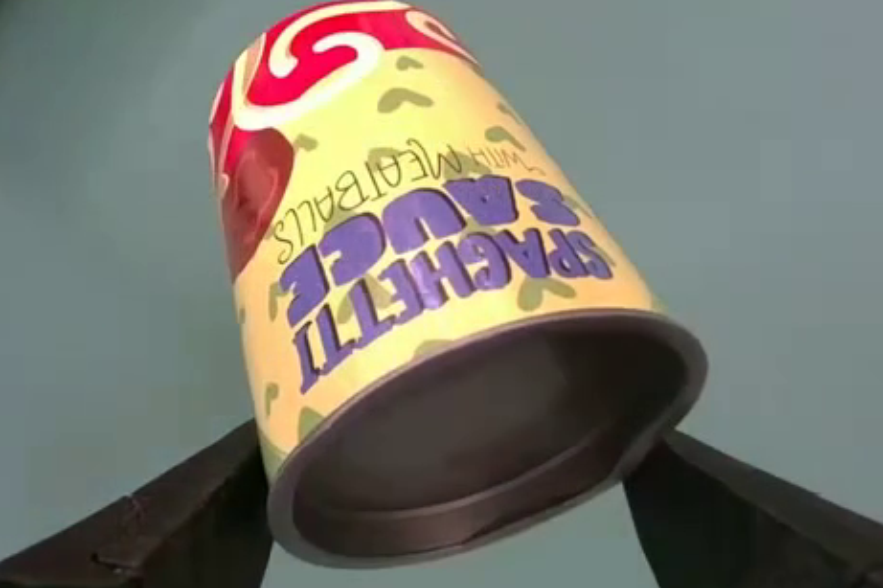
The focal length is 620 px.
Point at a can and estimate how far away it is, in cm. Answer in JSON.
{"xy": [412, 217], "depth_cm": 8.1}
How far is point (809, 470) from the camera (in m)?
0.223
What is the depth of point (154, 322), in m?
0.220
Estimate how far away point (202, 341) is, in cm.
22.0
